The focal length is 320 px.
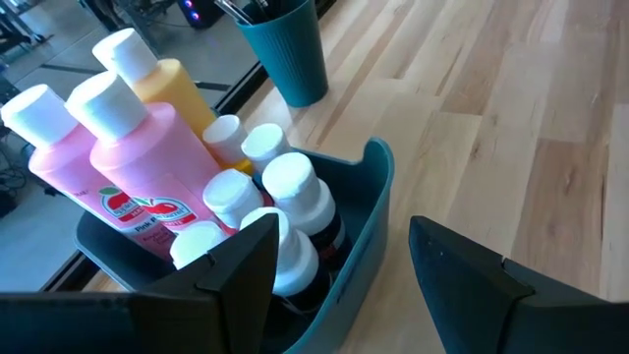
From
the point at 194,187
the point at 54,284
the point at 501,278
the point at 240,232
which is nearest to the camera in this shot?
the point at 501,278

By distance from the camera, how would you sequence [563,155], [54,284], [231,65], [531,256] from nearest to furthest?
[531,256]
[563,155]
[54,284]
[231,65]

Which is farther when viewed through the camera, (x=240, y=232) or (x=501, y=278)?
(x=240, y=232)

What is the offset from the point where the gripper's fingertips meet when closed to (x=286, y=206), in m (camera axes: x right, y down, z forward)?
(-0.026, -0.005, 0.057)

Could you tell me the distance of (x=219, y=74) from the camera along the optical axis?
241.6 centimetres

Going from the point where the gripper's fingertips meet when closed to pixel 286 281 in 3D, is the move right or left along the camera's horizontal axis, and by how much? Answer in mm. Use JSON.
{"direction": "left", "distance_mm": 25}

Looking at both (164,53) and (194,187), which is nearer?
(194,187)

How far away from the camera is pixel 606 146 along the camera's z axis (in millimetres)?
231

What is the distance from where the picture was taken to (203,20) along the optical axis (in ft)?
10.111

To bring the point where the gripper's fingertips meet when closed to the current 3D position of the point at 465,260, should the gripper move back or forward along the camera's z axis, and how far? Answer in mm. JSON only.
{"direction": "back", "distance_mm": 37}

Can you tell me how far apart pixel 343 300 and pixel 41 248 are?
220.0 centimetres

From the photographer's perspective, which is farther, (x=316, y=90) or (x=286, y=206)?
(x=316, y=90)

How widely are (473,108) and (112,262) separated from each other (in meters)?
0.316

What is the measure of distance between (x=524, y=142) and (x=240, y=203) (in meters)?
0.229

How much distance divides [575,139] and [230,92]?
356mm

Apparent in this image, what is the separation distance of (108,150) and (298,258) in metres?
0.105

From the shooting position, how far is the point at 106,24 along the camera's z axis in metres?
3.177

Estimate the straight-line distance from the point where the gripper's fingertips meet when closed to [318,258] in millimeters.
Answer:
70

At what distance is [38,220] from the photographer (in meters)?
1.896

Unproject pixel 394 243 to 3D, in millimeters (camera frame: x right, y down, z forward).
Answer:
(57, 47, 233)

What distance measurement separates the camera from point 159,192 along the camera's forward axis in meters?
0.166

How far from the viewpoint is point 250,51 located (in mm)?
2516

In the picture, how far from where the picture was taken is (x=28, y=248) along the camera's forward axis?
1756 millimetres

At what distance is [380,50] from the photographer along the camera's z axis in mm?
401

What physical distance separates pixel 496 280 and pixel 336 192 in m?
0.189

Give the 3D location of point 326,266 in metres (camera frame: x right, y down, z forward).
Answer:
(0.007, 0.056, 0.203)

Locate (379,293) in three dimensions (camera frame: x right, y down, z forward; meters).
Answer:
(0.043, 0.076, 0.213)
